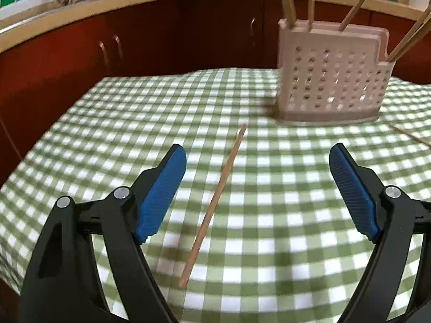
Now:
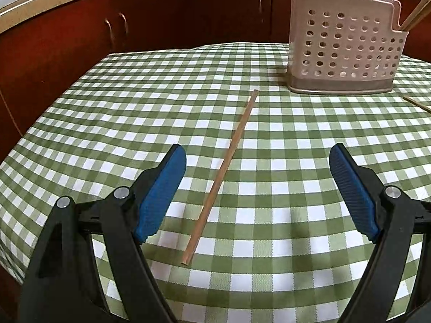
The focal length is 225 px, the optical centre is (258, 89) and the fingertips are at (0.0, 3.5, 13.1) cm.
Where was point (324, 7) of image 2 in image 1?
[310, 44]
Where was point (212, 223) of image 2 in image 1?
[204, 252]
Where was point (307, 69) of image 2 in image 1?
[294, 103]
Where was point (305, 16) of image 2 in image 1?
[292, 53]
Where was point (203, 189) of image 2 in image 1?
[195, 222]
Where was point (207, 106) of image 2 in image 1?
[198, 139]
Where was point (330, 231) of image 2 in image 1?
[311, 260]
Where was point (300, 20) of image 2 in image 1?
[286, 57]
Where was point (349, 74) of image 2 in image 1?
[335, 106]
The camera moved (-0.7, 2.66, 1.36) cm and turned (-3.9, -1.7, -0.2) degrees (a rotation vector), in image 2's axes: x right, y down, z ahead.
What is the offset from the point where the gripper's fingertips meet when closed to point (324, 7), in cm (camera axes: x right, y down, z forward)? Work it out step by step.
In image 1: (310, 44)
Lens distortion: too large to triangulate
Depth by eye: about 25.5 cm
Right of the camera: about 8.0 cm
Down from the camera: about -10.1 cm
From the fingertips = (right, down, depth) - fingertips = (8.0, -10.1, 25.5) - (0.0, 3.5, 13.1) = (8.0, -13.6, 12.4) cm
Between the fingers? no
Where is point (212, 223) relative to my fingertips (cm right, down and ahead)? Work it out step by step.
In image 1: (204, 252)
Lens distortion: too large to triangulate
Depth by eye: about 15.1 cm
Right of the camera: about -3.6 cm
Down from the camera: about 10.5 cm
From the fingertips = (right, down, depth) - fingertips = (-3.6, 10.5, 15.1) - (0.0, 3.5, 13.1) = (-3.6, 7.0, 2.0) cm
Between the fingers? no
